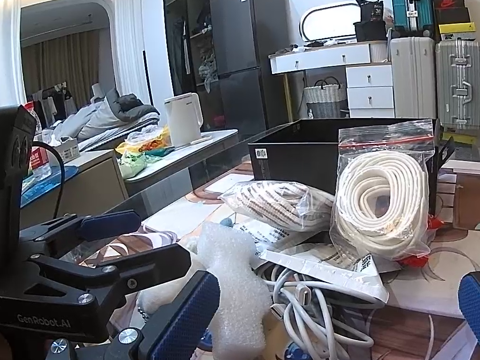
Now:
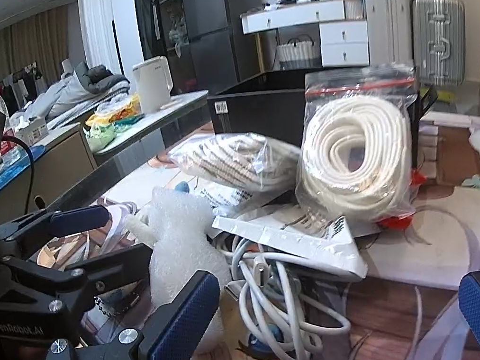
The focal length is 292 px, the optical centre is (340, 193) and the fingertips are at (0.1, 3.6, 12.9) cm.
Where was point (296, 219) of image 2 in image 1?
[330, 256]
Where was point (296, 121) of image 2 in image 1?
[330, 170]
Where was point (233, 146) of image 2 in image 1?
[279, 192]
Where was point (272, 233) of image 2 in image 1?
[312, 265]
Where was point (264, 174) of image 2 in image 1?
[305, 216]
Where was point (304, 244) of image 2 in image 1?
[338, 275]
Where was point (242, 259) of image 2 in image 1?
[284, 286]
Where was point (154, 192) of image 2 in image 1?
[204, 225]
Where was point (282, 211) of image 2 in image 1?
[317, 249]
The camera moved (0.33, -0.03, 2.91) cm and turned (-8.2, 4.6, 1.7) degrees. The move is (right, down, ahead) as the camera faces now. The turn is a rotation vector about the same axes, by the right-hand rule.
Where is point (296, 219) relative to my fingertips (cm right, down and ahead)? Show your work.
Same point in image 1: (330, 256)
Lens distortion: small
Without the rotation = (330, 256) rotated by (8.2, -4.6, -1.7) degrees = (308, 214)
Disparity in x = 308 - 296 = 12 px
Pixels from centre = 308 - 340 = -32 px
Depth = (focal length * move right - pixels from centre * move ahead) / disparity = (292 * 0.33 - (-32) * 2.91) / 12 = (96.36 - (-93.12)) / 12 = 189.48 / 12 = 15.8 cm
Right of the camera = (x - centre x) * depth / focal length = (296 - 340) * 15.8 / 292 = -2.4 cm
Down from the camera = (y - centre y) * depth / focal length = (219 - 193) * 15.8 / 292 = 1.4 cm
Offset = (right, down, depth) - fingertips = (-2.4, 1.4, 15.8) - (0.1, 3.6, 12.9) = (-2.5, -2.2, 2.9) cm
Would the fingertips close on that exact spot? no
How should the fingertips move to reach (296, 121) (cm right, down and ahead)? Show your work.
Same point in image 1: (330, 170)
Lens distortion: small
Without the rotation = (330, 170) rotated by (8.2, -4.6, -1.7) degrees = (305, 128)
Disparity in x = 305 - 296 = 9 px, too small to triangulate
Estimated depth ~ 21.7 cm
Right of the camera ~ -3.3 cm
Down from the camera ~ -5.6 cm
Offset = (right, down, depth) - fingertips = (-3.3, -5.6, 21.7) - (0.1, 3.6, 12.9) = (-3.4, -9.2, 8.8) cm
Would the fingertips close on that exact spot? no
